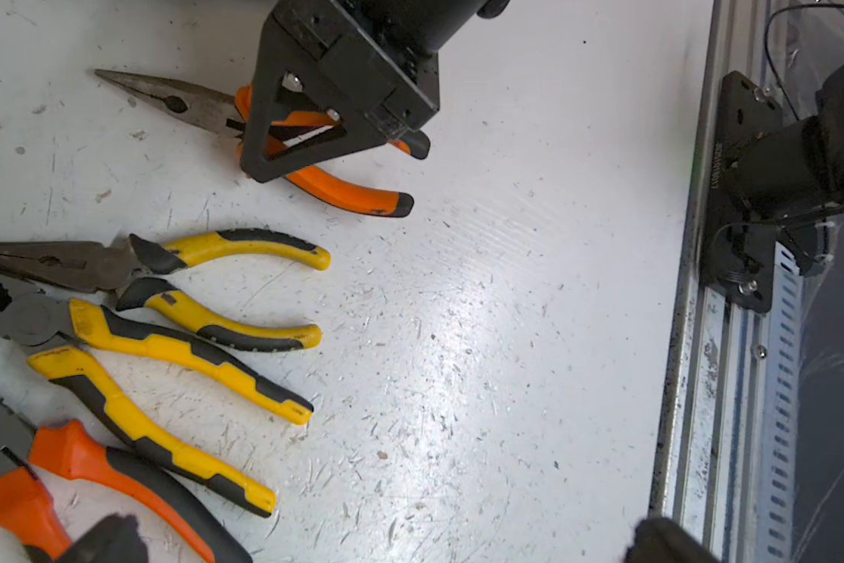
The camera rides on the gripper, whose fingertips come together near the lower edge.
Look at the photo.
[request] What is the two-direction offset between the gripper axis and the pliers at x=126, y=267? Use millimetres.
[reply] 120 mm left, 22 mm down
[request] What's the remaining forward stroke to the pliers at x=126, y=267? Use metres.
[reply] About 0.143 m
